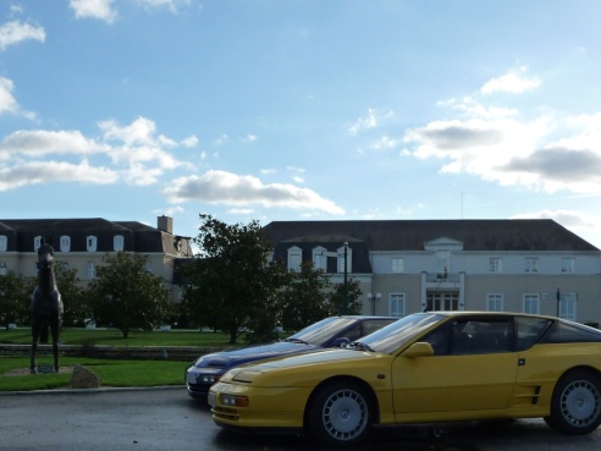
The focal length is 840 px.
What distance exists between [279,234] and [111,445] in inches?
2593

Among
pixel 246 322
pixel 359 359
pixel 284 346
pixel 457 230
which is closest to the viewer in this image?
pixel 359 359

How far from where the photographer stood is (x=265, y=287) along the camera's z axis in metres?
34.6

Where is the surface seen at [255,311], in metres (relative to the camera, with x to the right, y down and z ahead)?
(-1.69, 3.26, 32.10)

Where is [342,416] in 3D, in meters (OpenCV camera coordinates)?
(0.46, 2.06, 9.06)

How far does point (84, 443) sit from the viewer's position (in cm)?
938

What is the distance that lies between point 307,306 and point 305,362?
25756 millimetres

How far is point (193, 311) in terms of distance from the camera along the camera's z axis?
1394 inches

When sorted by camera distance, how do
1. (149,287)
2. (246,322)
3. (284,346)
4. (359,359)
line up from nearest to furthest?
(359,359), (284,346), (246,322), (149,287)

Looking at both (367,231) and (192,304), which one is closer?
(192,304)

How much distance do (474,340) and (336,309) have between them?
2691 centimetres

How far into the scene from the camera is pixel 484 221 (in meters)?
73.2

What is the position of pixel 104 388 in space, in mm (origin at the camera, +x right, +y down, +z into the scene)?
(-3547, 2945, 15342)

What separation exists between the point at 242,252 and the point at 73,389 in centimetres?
1972

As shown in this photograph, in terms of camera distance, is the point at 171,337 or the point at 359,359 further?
the point at 171,337

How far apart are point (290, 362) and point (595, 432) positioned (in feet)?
12.9

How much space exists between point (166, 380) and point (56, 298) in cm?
355

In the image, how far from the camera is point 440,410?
9.28 m

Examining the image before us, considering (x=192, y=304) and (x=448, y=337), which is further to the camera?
(x=192, y=304)

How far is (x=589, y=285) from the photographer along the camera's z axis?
69178mm

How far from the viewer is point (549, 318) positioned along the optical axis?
10211 mm

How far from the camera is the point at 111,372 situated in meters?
18.8

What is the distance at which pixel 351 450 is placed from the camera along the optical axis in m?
8.85
